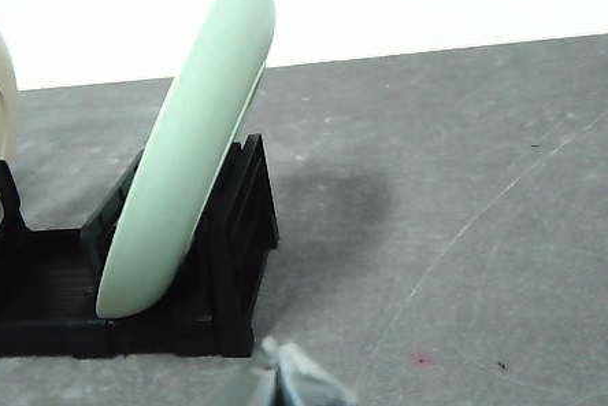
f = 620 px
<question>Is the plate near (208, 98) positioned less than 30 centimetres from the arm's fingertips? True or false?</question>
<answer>True</answer>
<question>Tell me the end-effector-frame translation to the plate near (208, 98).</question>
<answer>Left 2.7 centimetres, up 3.7 centimetres, forward 13.3 centimetres</answer>
